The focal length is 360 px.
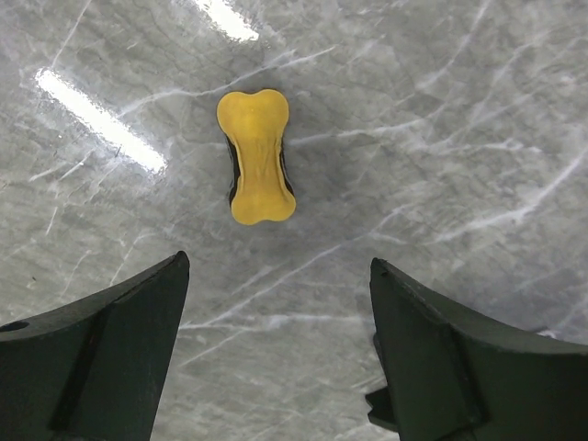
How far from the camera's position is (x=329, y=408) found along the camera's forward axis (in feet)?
1.02

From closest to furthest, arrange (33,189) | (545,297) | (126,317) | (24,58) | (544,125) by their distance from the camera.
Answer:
1. (126,317)
2. (24,58)
3. (33,189)
4. (544,125)
5. (545,297)

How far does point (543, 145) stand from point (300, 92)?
168mm

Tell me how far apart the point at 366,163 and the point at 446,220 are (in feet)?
0.25

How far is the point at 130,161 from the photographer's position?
0.21 metres

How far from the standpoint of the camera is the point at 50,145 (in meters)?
0.20

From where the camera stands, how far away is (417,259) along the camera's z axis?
0.26m

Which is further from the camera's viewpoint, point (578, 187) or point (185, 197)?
point (578, 187)

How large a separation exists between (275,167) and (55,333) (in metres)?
0.14

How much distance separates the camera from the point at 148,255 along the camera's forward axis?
0.760ft

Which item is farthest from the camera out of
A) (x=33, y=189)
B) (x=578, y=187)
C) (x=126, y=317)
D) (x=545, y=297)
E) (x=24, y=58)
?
(x=545, y=297)

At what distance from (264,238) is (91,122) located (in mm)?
120

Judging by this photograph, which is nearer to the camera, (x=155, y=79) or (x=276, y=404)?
(x=155, y=79)

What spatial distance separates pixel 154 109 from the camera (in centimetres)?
19.8

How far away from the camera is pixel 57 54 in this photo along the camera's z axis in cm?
18.1

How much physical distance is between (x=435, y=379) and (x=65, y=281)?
232 mm

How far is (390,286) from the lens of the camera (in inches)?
4.89

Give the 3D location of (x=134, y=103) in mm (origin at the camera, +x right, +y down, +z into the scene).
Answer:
(-86, -65, 195)

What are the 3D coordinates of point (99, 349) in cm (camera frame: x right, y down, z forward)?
(-4.7, 3.1, 8.6)

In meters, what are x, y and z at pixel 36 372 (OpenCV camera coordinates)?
(-0.047, 0.027, 0.065)

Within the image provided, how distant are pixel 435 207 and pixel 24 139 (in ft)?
0.83

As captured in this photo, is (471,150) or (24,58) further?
(471,150)

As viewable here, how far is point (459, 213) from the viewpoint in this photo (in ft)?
0.82
